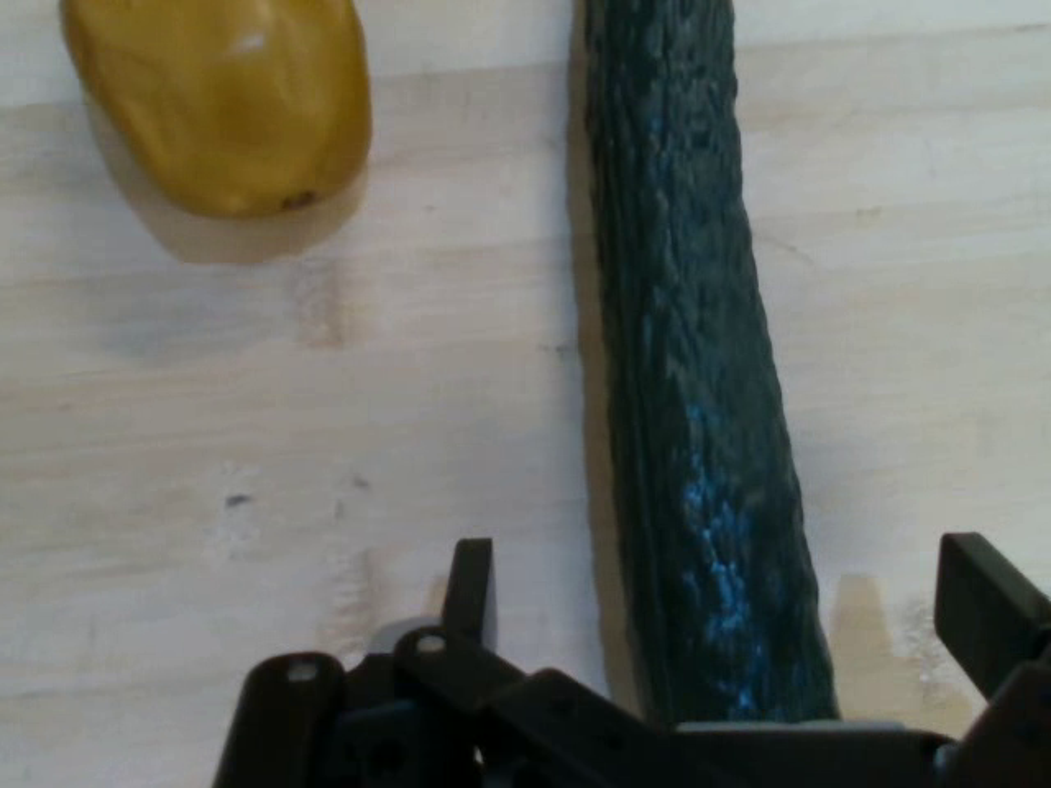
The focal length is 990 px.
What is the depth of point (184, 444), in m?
0.237
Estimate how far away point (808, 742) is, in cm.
10.7
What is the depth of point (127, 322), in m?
0.245
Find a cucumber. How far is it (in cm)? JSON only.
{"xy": [728, 641], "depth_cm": 18.9}
